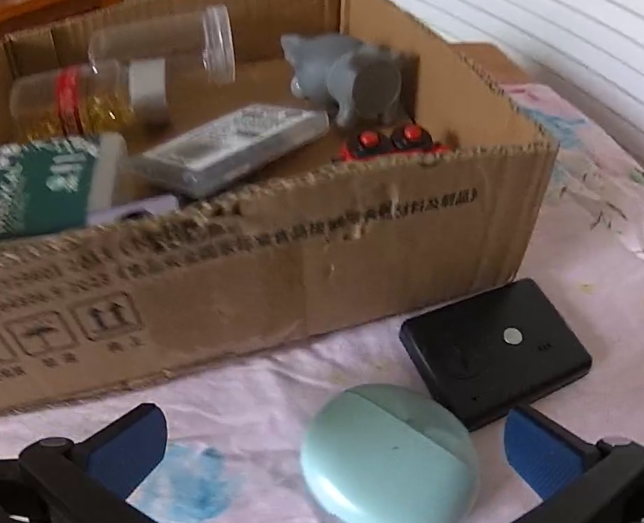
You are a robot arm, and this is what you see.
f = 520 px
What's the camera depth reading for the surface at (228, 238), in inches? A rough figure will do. Around 6 inches
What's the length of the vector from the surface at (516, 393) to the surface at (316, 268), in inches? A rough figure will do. Around 3 inches
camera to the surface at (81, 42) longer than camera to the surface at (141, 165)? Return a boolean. True
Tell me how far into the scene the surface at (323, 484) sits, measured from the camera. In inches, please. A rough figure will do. Around 6 inches
